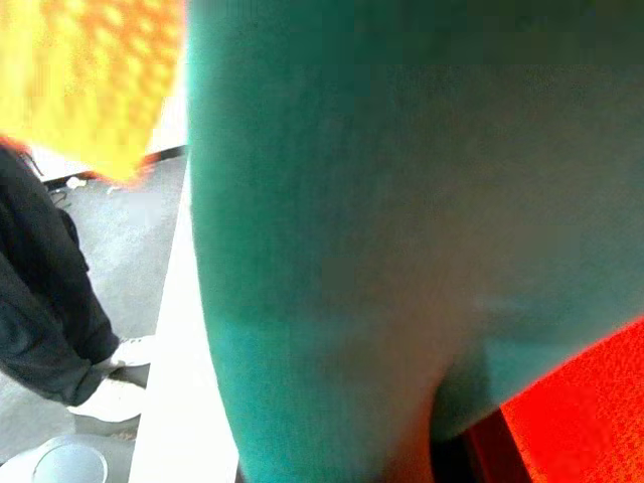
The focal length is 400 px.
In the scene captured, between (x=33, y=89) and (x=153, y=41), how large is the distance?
0.030 m

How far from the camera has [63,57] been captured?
0.090 m

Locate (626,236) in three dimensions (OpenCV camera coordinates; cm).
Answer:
(4.1, -0.1, 5.2)

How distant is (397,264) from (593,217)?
2.6cm

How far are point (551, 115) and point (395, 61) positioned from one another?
0.020 meters

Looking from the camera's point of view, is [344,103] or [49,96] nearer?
[344,103]

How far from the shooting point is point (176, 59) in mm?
92

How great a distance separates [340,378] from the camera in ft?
0.176

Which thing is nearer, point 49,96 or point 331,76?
point 331,76

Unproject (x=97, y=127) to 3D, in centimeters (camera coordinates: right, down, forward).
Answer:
(-5.4, -2.8, 9.6)

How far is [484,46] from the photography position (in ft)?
0.147

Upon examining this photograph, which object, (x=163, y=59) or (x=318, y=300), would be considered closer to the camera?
(x=318, y=300)

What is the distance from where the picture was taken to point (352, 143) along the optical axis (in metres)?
0.047

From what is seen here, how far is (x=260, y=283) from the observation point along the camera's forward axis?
2.03 inches

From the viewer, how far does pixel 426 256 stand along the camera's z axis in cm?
5.2

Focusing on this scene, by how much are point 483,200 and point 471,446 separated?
0.038 meters

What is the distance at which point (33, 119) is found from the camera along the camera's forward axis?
0.094 meters

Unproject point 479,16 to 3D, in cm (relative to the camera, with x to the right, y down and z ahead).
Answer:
(1.8, -2.5, 4.4)

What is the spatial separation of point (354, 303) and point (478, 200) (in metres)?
0.021

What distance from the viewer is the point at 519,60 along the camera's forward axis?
0.149 feet
